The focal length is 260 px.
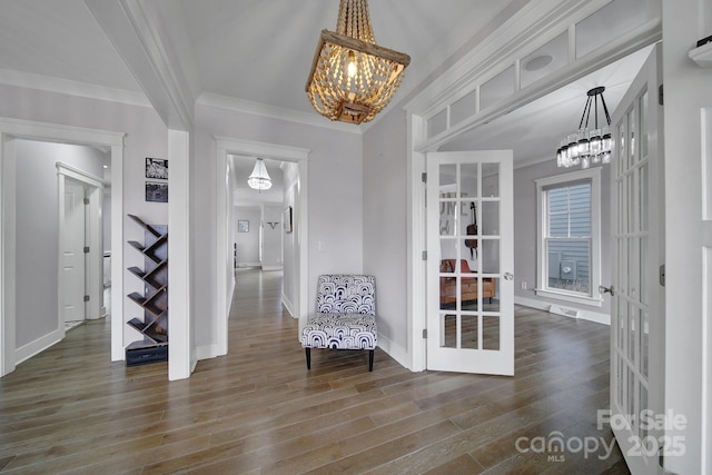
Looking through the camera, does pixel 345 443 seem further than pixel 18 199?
No

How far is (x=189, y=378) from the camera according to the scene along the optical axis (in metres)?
2.24

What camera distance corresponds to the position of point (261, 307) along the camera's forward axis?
15.4ft

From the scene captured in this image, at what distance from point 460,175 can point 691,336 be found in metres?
1.75

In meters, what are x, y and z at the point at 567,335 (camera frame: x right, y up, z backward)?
(2.66, -1.23, -3.30)

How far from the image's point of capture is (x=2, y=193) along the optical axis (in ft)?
7.66

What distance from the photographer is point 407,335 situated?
8.04 ft

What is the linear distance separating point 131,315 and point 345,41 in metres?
3.12

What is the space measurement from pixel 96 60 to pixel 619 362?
435cm

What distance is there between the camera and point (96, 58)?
2125 mm

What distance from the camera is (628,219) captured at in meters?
1.44

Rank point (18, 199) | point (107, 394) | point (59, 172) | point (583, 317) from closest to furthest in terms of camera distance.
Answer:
point (107, 394) → point (18, 199) → point (59, 172) → point (583, 317)

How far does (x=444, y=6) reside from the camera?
169cm

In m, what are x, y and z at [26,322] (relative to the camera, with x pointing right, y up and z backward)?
(-3.28, -0.84, -2.62)

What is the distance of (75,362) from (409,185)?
3.62 meters

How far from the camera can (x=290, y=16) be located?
1733 mm

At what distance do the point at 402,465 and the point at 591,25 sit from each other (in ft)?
8.56

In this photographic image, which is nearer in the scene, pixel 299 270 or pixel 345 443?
pixel 345 443

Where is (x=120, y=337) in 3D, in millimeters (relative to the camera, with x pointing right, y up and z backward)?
(-2309, -983, -2582)

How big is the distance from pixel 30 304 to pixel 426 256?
3991mm

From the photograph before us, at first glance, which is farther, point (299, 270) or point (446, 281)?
point (299, 270)

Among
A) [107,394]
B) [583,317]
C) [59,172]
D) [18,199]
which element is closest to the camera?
[107,394]

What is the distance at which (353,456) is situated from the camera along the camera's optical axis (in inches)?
56.8
